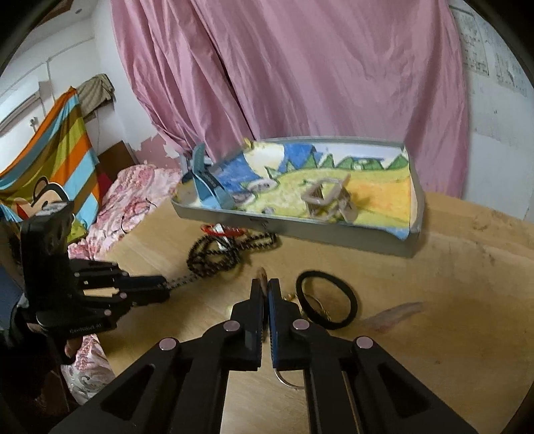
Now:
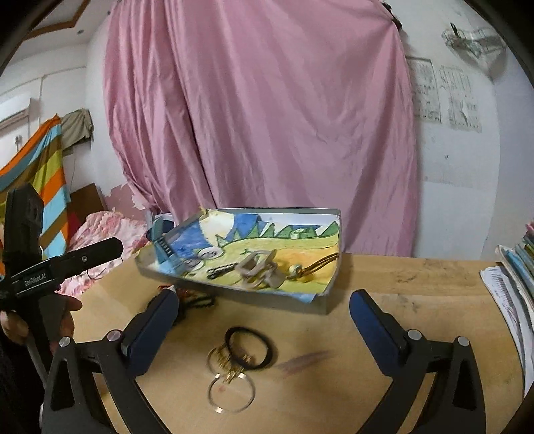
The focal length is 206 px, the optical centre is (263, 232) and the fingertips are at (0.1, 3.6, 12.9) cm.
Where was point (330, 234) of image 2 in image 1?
[398, 168]
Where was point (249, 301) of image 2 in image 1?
[321, 238]
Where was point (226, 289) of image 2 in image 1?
[293, 222]
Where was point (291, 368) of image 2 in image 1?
[380, 325]
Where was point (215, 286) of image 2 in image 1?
[278, 219]
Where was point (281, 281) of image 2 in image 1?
[355, 215]
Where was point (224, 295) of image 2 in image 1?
[288, 232]
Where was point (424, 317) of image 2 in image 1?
[500, 272]
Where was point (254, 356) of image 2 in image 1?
[333, 310]
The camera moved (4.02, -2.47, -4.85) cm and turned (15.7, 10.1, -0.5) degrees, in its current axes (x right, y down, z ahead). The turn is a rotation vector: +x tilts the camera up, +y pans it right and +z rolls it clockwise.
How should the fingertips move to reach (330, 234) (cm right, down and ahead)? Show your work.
Same point in image 1: (398, 168)
Lens distortion: too large to triangulate
Depth by eye ≈ 35.2 cm
Right of the camera ≈ 11.9 cm
Down from the camera ≈ 0.4 cm
Offset = (right, down, depth) − fingertips = (11.9, 0.4, 35.2) − (0.1, 3.6, 12.9) = (11.8, -3.2, 22.3) cm
Between the fingers? no
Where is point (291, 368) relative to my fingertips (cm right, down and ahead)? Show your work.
Same point in image 1: (380, 325)
Lens distortion: too large to triangulate
Depth by eye ≈ 16.6 cm
Right of the camera ≈ 2.7 cm
Down from the camera ≈ 13.2 cm
Offset = (right, down, depth) − fingertips = (2.7, 13.2, 16.6) − (0.1, 3.6, 12.9) = (2.6, 9.6, 3.7) cm
Between the fingers? no
